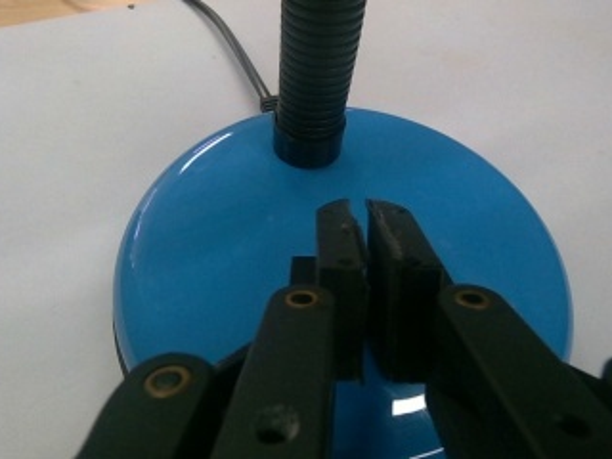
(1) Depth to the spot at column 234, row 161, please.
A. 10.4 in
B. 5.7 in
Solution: B
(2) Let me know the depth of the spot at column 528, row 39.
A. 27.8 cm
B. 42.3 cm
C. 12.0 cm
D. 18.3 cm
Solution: A
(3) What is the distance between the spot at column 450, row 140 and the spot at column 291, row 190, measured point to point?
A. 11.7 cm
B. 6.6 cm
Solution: B
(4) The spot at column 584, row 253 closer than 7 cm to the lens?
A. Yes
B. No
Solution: B
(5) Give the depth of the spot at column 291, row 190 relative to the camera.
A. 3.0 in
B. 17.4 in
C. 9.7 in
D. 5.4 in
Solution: D
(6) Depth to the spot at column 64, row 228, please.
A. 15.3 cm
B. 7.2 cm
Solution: A
